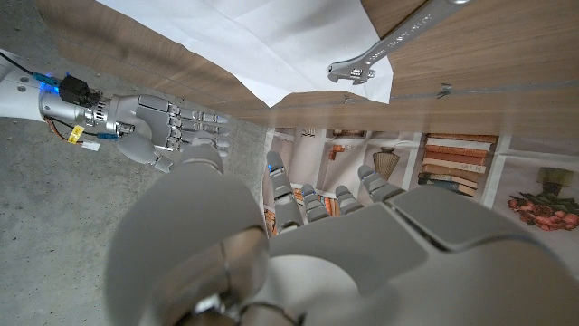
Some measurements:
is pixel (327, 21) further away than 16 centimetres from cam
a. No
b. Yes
b
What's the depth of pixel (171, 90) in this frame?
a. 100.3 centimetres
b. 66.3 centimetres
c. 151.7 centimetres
b
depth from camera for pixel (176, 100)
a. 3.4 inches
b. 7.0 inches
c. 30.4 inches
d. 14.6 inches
c
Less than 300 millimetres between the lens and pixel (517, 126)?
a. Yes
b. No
b
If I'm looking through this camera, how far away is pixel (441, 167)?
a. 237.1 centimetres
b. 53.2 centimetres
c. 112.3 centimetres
b
